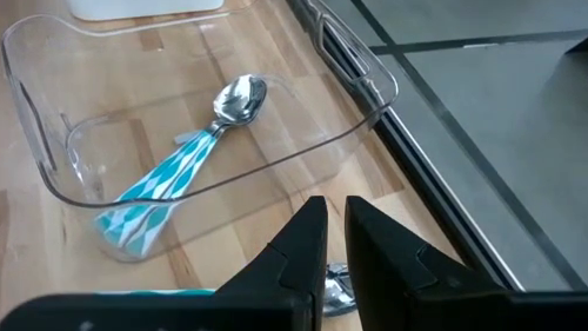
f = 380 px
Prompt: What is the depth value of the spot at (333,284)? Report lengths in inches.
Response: Around 11.5 inches.

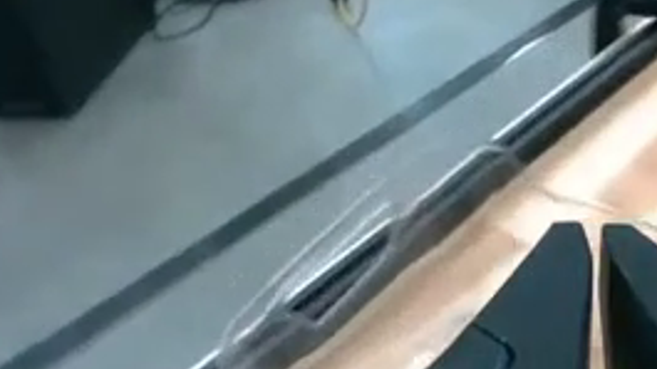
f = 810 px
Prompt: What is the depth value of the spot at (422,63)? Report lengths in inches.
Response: Around 92.5 inches.

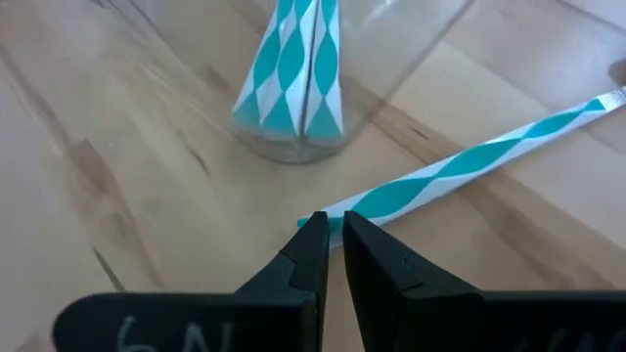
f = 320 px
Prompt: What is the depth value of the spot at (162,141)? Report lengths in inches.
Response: Around 5.8 inches.

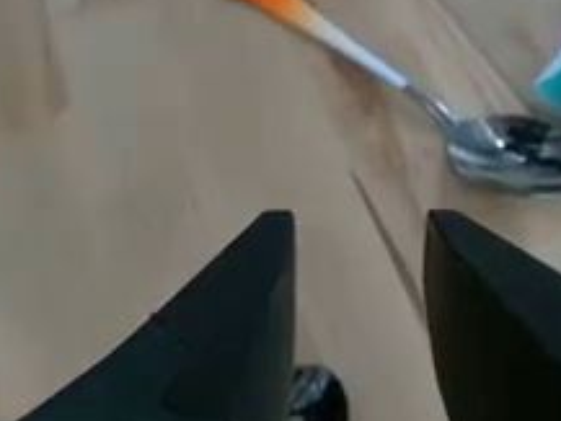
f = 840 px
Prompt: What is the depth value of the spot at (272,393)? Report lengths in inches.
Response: Around 3.1 inches.

